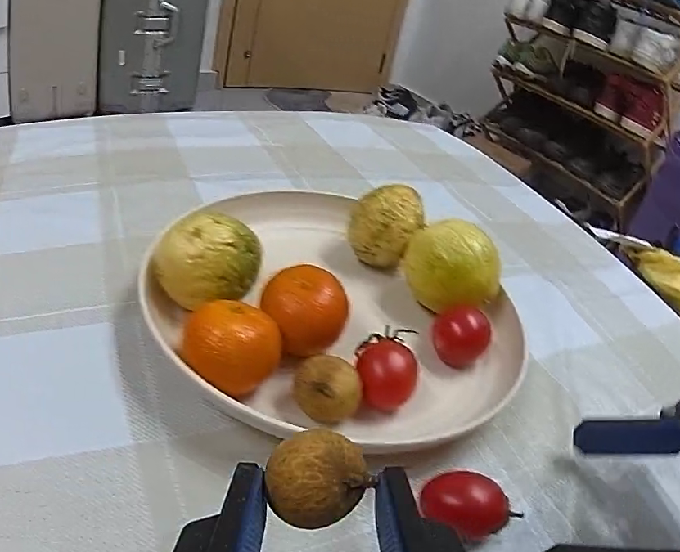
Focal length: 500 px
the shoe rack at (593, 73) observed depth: 5 ft
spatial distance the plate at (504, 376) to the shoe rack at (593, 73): 5 ft
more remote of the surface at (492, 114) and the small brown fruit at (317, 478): the surface at (492, 114)
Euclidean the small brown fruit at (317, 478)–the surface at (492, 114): 6 ft
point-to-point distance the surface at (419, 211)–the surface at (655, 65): 4 ft
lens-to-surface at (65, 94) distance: 5 ft
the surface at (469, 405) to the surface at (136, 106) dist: 5 ft
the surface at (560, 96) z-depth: 5 ft
